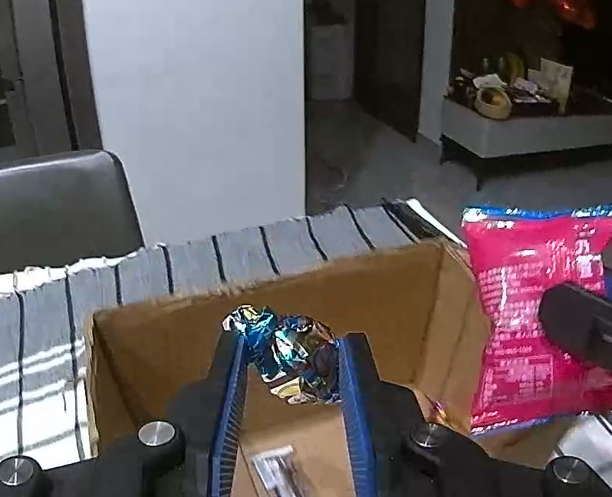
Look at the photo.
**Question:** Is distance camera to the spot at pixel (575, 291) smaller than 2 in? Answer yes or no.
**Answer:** No.

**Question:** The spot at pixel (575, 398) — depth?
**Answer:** 133 mm.

